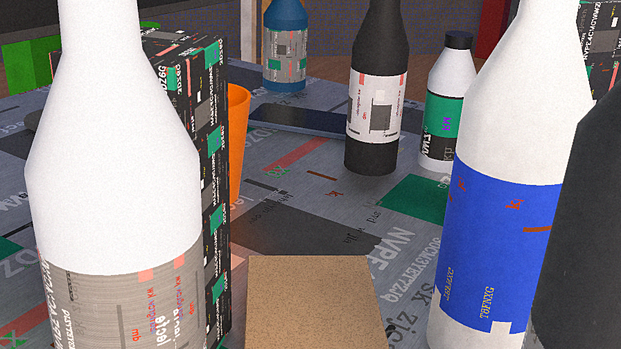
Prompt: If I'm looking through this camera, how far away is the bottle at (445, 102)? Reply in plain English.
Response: The camera is separated from the bottle at (445, 102) by 0.682 m.

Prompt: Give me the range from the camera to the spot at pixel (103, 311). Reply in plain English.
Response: The spot at pixel (103, 311) sits 0.279 m from the camera.

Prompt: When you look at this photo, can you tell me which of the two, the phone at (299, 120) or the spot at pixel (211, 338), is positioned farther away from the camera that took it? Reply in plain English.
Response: From the camera's viewpoint, the farther of the phone at (299, 120) and the spot at pixel (211, 338) is the phone at (299, 120).

